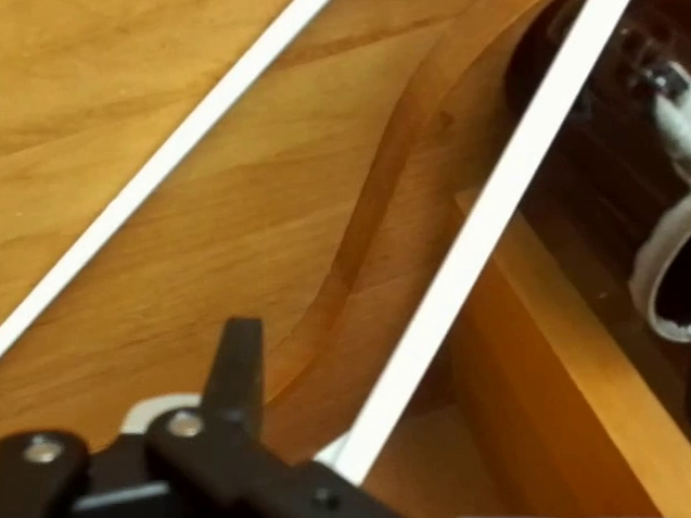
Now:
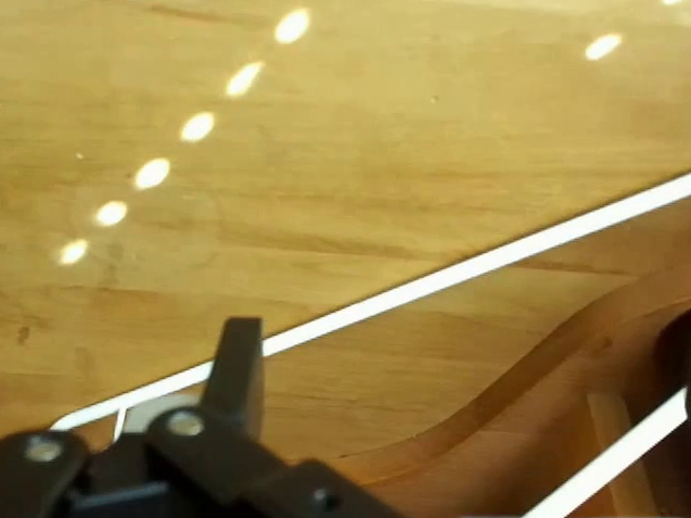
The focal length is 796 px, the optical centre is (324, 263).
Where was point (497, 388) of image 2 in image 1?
[351, 235]
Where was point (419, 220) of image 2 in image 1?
[128, 50]
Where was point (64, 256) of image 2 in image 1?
out of view
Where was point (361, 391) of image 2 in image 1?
[194, 308]
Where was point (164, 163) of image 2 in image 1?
out of view
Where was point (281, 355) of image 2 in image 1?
[61, 307]
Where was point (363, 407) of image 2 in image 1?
[209, 326]
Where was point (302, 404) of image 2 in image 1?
[132, 354]
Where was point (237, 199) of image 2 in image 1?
out of view
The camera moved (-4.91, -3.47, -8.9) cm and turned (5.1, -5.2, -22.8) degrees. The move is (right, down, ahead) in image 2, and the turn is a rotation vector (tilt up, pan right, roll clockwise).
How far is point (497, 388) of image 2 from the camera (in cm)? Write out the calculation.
Match in image 1: (351, 235)
Lens distortion: small
Without the rotation = (351, 235) rotated by (-5.1, 5.2, 22.8) degrees = (417, 331)
Shift in x = 417 - 497 = -80 px
Pixels from centre = 417 - 324 = 93 px
Depth = (focal length * move right - pixels from centre * move ahead) / shift = (796 * (-4.91) - 93 * (-8.9)) / (-80) = (-3908.36 - (-827.7)) / (-80) = -3080.66 / (-80) = 38.5 cm
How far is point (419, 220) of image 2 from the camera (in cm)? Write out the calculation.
Match in image 1: (128, 50)
Lens distortion: small
Without the rotation = (128, 50) rotated by (-5.1, 5.2, 22.8) degrees = (285, 82)
Shift in y = 82 - 220 = -138 px
Pixels from centre = 82 - 263 = -181 px
Depth = (focal length * move down - pixels from centre * move ahead) / shift = (796 * (-3.47) - (-181) * (-8.9)) / (-138) = (-2762.12 - 1610.9) / (-138) = -4373.02 / (-138) = 31.7 cm
